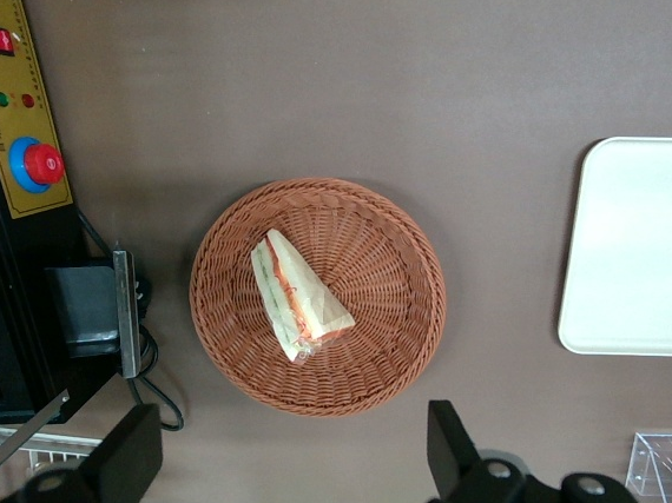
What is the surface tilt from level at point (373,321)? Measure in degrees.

2°

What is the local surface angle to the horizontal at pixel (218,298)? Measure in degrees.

60°

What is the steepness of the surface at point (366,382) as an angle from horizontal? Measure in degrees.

55°

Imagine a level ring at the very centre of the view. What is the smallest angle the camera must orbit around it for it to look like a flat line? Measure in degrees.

73°

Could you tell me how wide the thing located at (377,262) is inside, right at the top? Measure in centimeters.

27 centimetres

